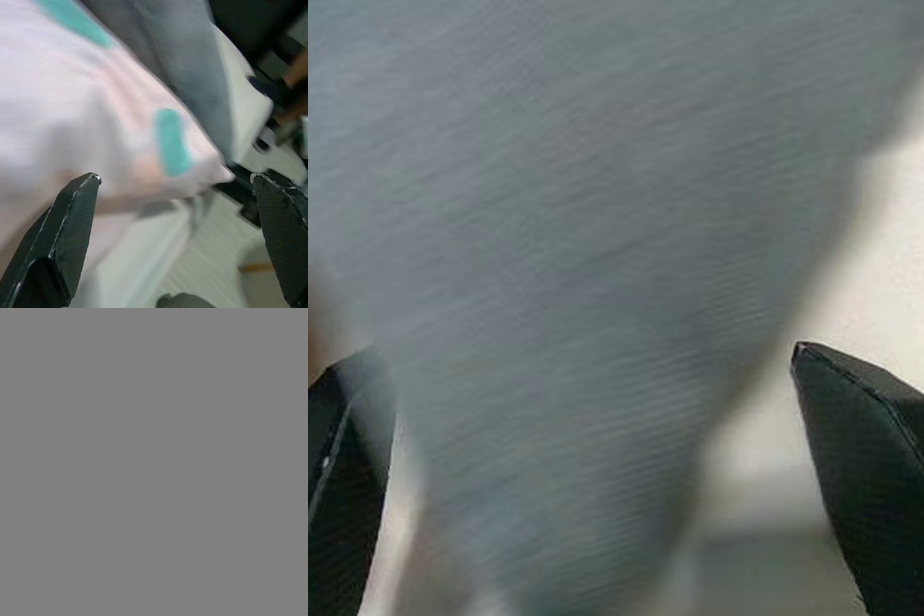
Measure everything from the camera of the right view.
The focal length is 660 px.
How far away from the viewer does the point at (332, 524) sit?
7.8 centimeters

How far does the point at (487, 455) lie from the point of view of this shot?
8.4 centimeters

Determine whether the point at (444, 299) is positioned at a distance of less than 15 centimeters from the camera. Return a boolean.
true

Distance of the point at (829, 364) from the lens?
10.7 centimeters

